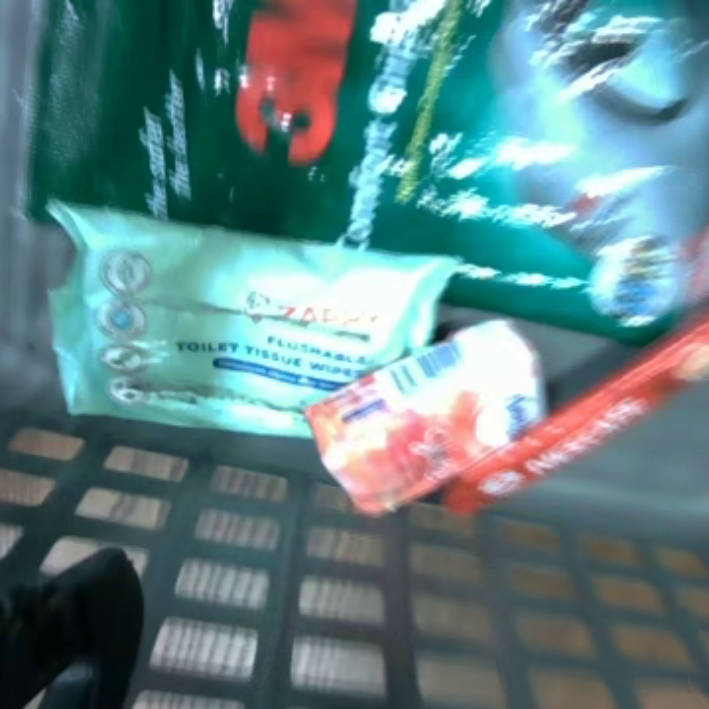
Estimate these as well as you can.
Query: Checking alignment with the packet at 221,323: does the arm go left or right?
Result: left
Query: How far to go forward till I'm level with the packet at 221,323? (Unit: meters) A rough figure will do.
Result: 0.12
